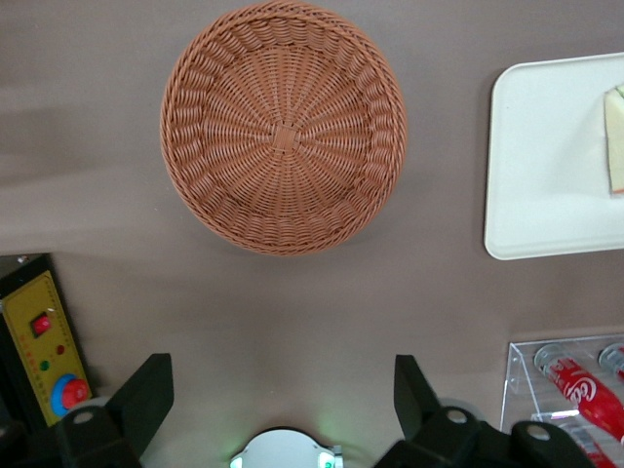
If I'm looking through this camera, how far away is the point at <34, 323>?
0.508 m
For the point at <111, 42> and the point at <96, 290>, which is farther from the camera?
the point at <96, 290>
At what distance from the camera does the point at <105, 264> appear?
0.560 m
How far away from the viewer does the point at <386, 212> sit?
0.537 m
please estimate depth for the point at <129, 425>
0.114 m
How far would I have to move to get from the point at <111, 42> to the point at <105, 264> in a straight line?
0.303 m
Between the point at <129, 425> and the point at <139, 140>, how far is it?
0.463 m
